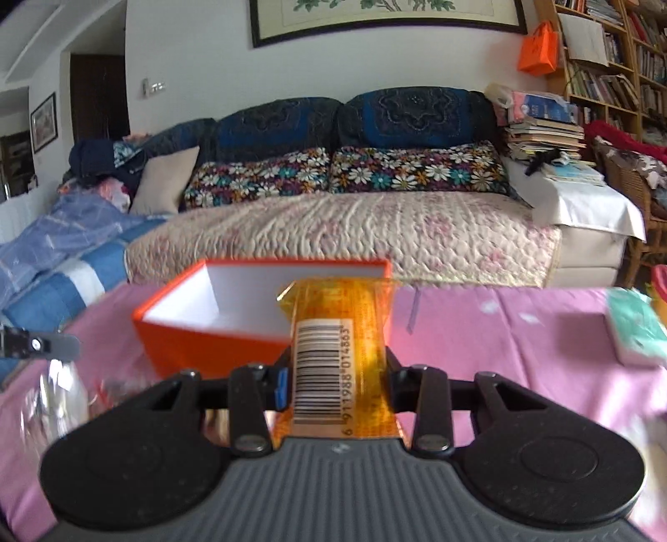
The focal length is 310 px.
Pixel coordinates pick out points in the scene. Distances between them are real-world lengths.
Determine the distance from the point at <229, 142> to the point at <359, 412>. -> 5.5 feet
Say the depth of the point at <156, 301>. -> 1.1 feet
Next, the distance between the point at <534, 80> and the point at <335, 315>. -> 6.5 feet
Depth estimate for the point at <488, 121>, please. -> 4.1 feet
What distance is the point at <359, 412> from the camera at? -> 0.3 feet
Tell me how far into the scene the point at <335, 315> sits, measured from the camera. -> 0.4 feet
